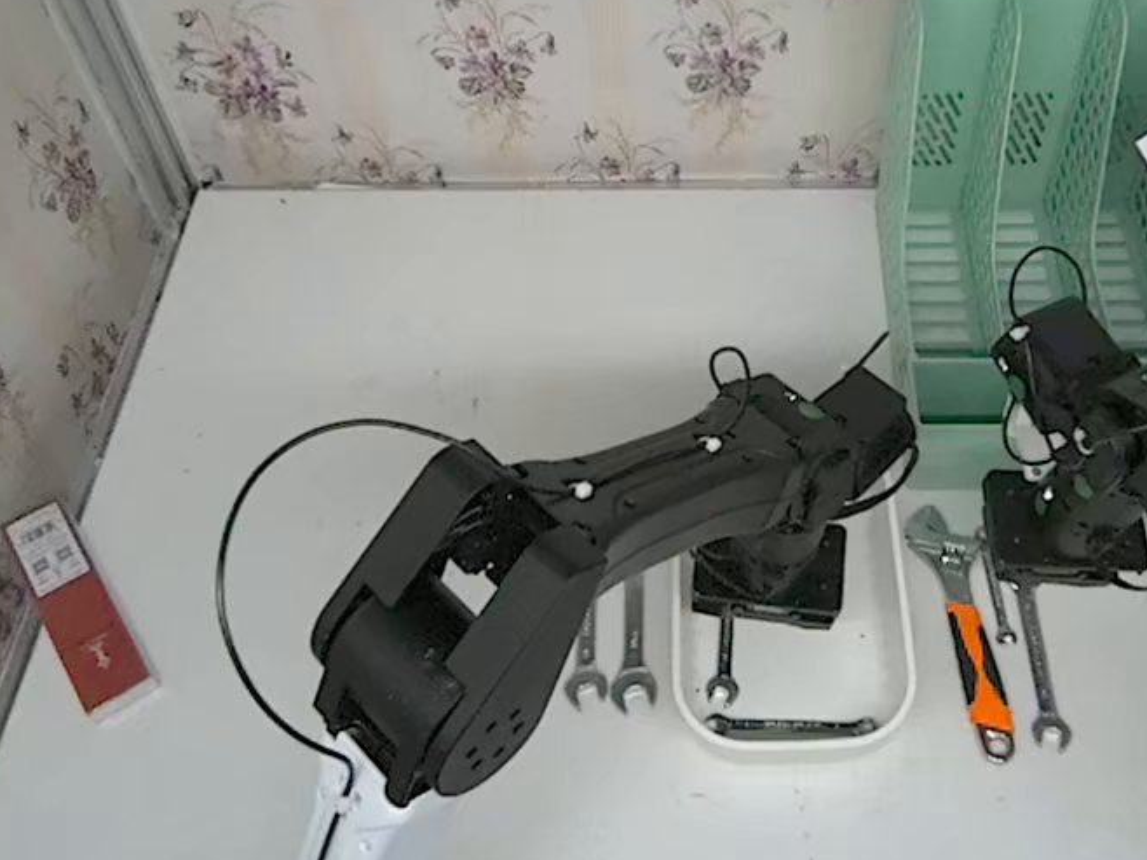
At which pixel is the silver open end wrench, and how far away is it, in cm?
(1050, 723), 89.4 cm
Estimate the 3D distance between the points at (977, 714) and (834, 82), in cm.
57.5
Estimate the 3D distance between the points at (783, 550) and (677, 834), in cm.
22.7
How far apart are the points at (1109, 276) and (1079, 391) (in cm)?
46.9
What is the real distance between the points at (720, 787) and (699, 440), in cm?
33.9
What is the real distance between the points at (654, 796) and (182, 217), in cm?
72.6
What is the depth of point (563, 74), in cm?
117.8
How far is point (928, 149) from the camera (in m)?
1.171
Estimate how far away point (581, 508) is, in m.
0.570
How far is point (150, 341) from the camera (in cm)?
112.2
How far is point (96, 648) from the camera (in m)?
0.915
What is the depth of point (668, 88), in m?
1.192
